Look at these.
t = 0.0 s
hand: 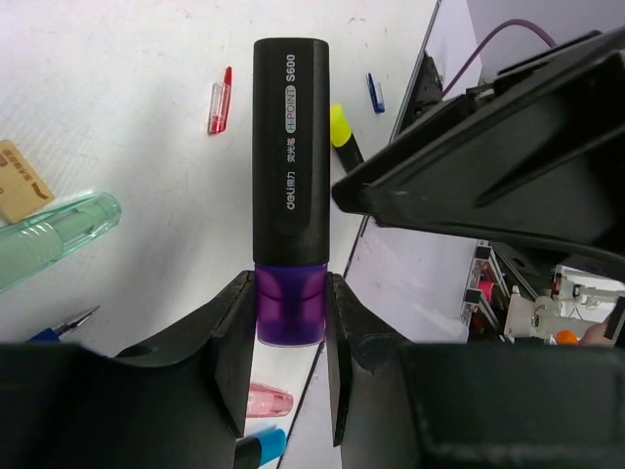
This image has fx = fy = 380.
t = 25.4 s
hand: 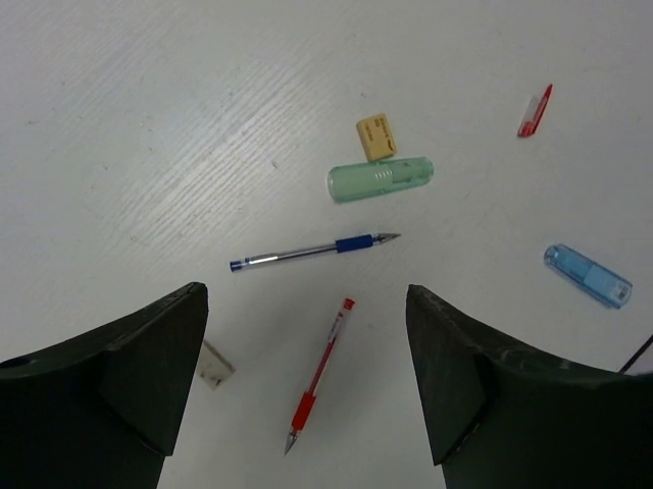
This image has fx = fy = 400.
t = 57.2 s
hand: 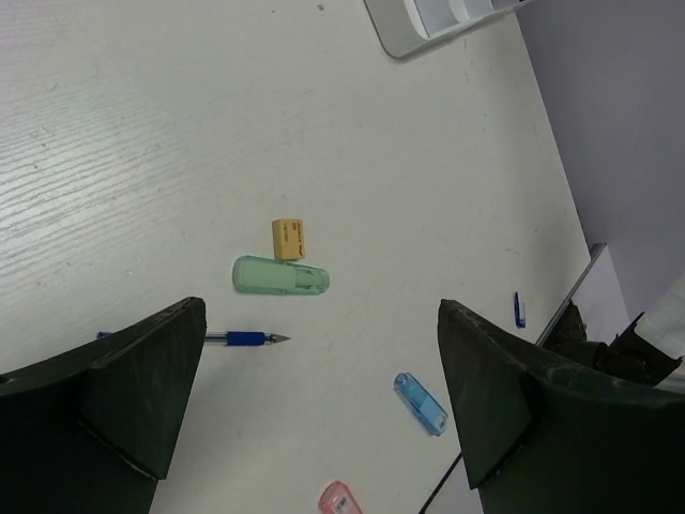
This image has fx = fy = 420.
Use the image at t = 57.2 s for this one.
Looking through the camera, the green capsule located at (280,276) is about 32.8 centimetres away.
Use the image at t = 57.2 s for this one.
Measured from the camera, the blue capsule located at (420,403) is 41.7 centimetres away.
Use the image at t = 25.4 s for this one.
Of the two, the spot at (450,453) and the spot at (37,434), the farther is the spot at (450,453).
